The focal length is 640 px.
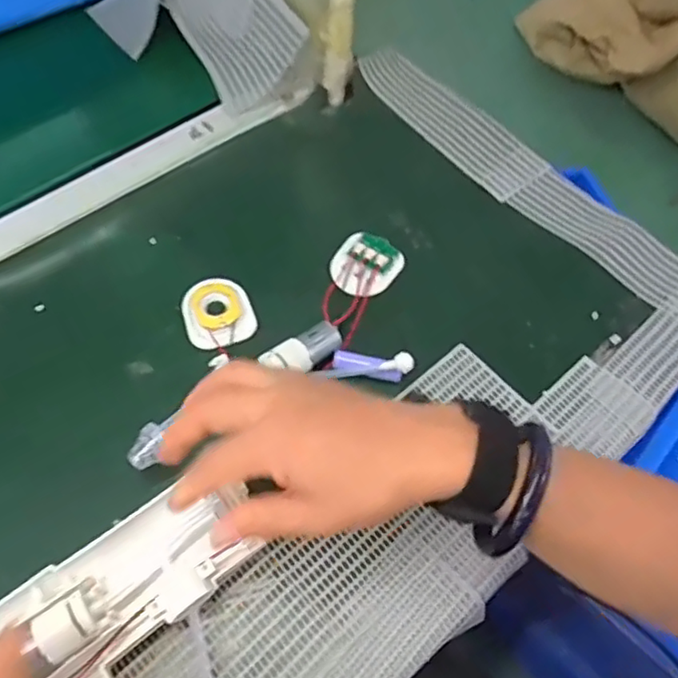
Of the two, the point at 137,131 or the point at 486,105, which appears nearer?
the point at 137,131

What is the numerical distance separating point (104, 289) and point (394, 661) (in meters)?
0.333

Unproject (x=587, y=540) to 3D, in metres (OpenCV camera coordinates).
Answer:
(0.121, 0.098, 0.312)

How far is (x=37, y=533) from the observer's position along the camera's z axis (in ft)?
1.473

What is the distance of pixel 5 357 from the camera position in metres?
0.462

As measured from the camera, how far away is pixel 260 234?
535 millimetres

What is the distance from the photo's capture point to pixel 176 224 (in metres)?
0.526

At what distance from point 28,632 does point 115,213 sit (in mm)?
315

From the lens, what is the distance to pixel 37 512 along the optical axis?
45.2 centimetres

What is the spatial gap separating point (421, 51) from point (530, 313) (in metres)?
1.934

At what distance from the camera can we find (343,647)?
1.237 feet

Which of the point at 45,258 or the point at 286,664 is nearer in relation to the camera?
the point at 286,664

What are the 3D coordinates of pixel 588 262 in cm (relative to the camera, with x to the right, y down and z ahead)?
(20.5, -6.3, 52.8)

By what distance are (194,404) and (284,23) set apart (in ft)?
1.206

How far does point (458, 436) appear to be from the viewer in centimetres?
30.6

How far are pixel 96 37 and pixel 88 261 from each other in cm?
30.7

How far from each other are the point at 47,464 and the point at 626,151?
1681 mm

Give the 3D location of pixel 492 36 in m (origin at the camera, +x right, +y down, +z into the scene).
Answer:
(0.473, -0.930, 1.970)

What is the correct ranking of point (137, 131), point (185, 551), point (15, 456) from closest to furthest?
point (185, 551) → point (15, 456) → point (137, 131)

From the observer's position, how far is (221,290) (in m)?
0.489

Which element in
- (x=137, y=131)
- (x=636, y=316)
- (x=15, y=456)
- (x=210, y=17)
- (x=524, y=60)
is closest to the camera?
(x=15, y=456)

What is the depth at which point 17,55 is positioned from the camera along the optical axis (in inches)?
25.90

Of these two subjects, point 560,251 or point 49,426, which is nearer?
point 49,426
